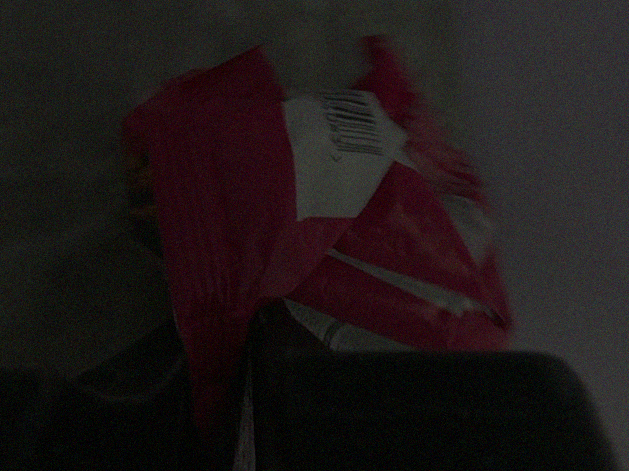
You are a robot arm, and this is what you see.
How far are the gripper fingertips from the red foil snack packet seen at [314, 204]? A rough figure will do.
approx. 0.04 metres
